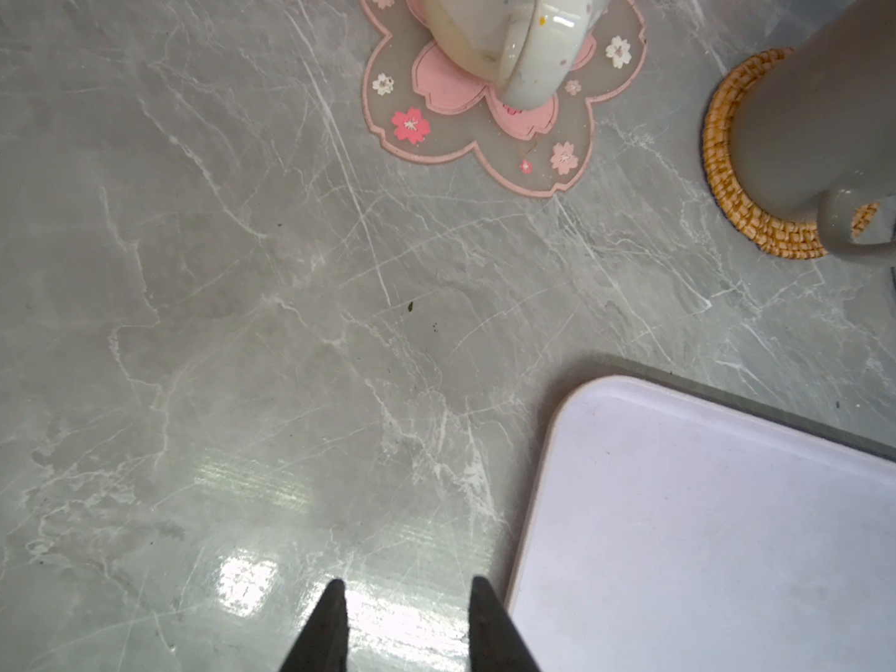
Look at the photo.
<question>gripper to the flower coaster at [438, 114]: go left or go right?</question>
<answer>right</answer>
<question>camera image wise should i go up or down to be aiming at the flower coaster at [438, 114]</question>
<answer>up</answer>
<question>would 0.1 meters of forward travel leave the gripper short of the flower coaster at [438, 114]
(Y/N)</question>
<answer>Y</answer>
